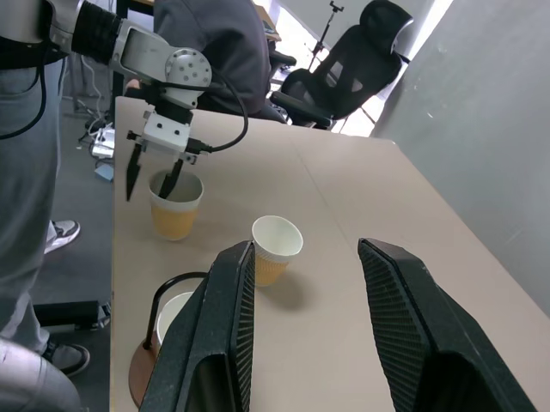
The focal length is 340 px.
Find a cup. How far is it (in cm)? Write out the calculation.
Position in the image: (278, 239)
Opposite edges: (276, 216), (280, 275)
Size in pixels = √((280 - 276)² + (275 - 216)²) = 59 px
Actual size ≈ 7.9 cm
Distance = focal length · actual size / size in pixels = 340 · 7.9 / 59 = 45.5 cm
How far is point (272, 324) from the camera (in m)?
0.444
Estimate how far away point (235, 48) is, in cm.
104.4
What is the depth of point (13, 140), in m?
0.543
